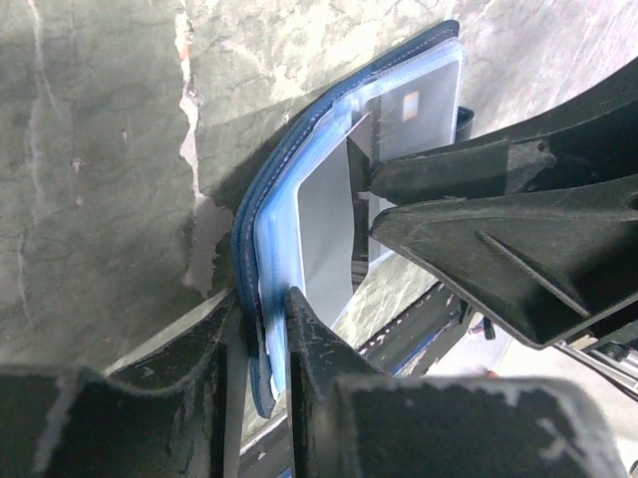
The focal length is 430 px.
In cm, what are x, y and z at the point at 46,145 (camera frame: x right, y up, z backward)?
(-5.9, 2.0, -8.9)

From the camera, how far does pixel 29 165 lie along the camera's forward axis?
0.288 ft

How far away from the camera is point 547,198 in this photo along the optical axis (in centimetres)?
14.4

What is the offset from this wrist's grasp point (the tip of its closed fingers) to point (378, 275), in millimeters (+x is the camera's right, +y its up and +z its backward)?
(51, -2, -102)

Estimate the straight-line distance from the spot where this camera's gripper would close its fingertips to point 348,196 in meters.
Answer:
0.054

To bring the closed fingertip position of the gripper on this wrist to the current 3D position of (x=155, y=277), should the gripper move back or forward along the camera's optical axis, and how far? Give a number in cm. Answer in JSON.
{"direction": "back", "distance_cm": 2.1}

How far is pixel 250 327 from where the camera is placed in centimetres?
13.9

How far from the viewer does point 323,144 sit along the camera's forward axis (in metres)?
0.146

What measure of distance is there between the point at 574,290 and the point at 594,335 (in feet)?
0.074

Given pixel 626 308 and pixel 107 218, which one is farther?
pixel 626 308

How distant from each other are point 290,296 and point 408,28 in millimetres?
117

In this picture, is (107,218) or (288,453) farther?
(288,453)

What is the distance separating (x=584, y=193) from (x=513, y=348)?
0.853 meters

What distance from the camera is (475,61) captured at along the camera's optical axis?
228 mm

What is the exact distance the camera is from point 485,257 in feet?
0.526

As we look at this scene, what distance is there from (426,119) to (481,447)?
0.177 metres

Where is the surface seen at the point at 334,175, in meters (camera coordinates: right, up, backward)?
(0.005, 0.024, -0.162)

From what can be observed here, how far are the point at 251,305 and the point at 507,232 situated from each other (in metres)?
0.090

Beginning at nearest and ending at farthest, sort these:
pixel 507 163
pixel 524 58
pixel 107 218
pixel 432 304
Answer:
1. pixel 107 218
2. pixel 507 163
3. pixel 524 58
4. pixel 432 304

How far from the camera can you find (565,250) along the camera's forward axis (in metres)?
0.154

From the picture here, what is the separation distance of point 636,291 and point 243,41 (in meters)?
0.145

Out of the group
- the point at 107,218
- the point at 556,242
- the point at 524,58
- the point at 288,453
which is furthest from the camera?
the point at 524,58

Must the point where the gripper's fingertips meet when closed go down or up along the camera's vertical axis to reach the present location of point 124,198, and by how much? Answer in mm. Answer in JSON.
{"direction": "up", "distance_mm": 29}

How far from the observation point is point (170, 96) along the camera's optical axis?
0.107 meters

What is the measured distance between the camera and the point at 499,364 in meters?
0.906

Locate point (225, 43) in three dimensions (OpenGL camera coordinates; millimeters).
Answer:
(-25, 52, -113)

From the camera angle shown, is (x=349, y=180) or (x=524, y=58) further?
(x=524, y=58)
